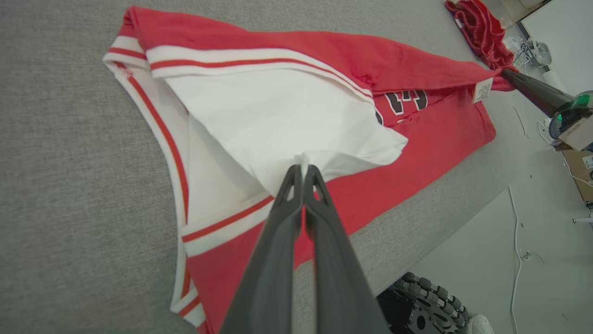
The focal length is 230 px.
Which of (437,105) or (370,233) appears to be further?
(437,105)

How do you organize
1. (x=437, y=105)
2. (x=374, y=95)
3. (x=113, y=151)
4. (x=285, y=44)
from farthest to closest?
(x=437, y=105) → (x=374, y=95) → (x=285, y=44) → (x=113, y=151)

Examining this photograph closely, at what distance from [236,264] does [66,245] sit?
0.270 feet

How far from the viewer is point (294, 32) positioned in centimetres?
18.6

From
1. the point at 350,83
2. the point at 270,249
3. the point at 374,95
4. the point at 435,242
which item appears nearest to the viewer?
the point at 270,249

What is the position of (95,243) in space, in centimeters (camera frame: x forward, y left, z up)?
(10.6, 10.0, -4.2)

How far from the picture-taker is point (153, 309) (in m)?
0.11

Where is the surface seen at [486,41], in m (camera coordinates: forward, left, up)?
(0.416, -0.364, 0.223)

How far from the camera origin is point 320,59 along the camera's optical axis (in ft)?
0.59

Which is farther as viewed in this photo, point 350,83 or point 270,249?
point 350,83

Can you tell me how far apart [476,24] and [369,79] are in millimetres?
390

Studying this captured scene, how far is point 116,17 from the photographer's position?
0.446ft

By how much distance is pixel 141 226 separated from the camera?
0.12 meters

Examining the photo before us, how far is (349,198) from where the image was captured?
183 mm

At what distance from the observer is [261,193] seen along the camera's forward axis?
14.8 centimetres

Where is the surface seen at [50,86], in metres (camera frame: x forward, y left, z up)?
(0.111, 0.131, 0.038)

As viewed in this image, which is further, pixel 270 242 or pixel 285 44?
pixel 285 44

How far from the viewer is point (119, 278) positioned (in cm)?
10.8

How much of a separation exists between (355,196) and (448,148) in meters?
0.16

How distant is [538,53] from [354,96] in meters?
3.90

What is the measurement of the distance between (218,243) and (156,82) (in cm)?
10.4

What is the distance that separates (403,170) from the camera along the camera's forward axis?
21.9 cm

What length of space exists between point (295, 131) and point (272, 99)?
27 mm
